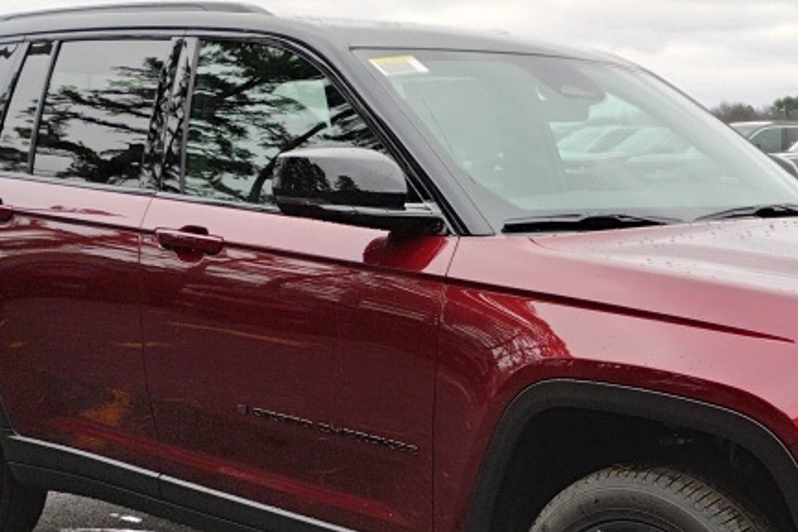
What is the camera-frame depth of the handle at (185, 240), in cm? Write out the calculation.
Edge pixels: (157, 242), (224, 242)
Physical size parallel to the image plane ≈ 17.4 cm
Size in the image = 224 - 157 = 67 px
Focal length ≈ 1530 px
Depth = focal length * physical size / size in the image = 1530 * 17.4 / 67 = 397.3 cm
